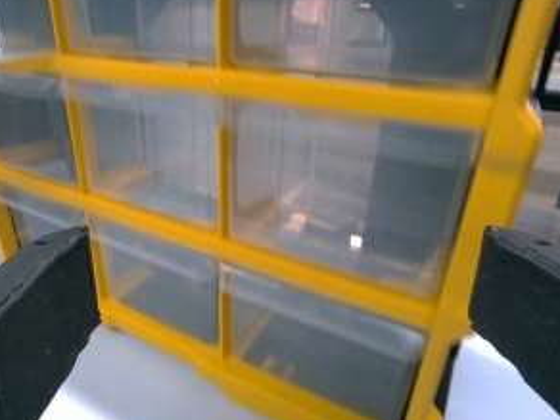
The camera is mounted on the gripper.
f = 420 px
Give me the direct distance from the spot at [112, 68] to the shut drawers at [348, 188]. approx. 15.1 cm
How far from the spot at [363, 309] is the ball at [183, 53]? not in view
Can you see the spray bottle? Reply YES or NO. NO
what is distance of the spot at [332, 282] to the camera approx. 21.1 cm
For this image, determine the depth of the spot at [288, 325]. approx. 25.3 cm
